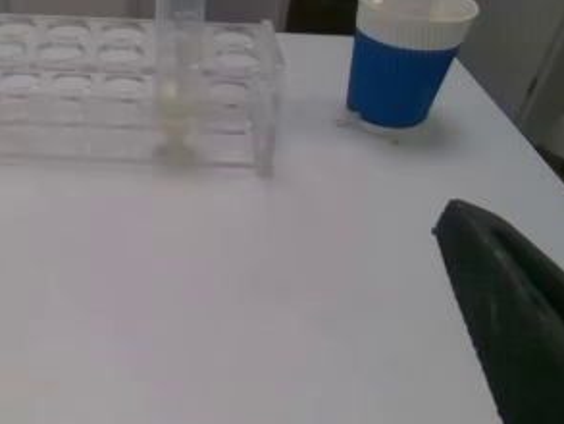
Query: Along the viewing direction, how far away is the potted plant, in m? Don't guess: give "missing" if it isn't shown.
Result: missing
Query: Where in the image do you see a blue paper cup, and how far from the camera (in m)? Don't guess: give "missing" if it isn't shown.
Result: (407, 53), 0.445m
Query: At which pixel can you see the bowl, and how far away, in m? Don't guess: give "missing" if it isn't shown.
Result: missing
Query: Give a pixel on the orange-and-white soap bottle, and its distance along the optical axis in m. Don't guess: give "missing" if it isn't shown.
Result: missing
